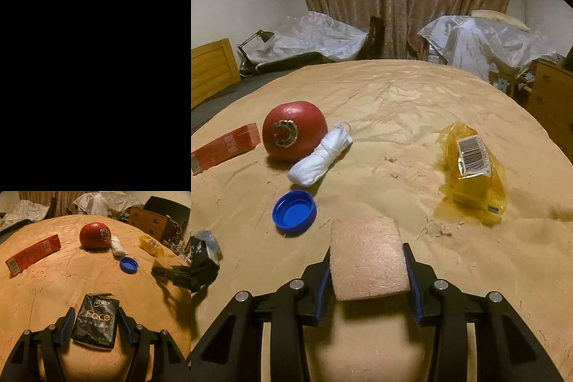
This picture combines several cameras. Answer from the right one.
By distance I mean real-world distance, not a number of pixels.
> Find the distance between the spot at pixel (308, 76) and the spot at pixel (354, 281). Roughly is fine.
84 cm
> Using depth, how far is the spot at pixel (265, 63) from the sponge near (368, 256)? Roughly is fine.
181 cm
> So how far is the spot at pixel (402, 306) from the spot at pixel (230, 159)? Roughly is fine.
27 cm
> Let me know the depth of the sponge near (368, 256). Roughly is fine.
9 cm
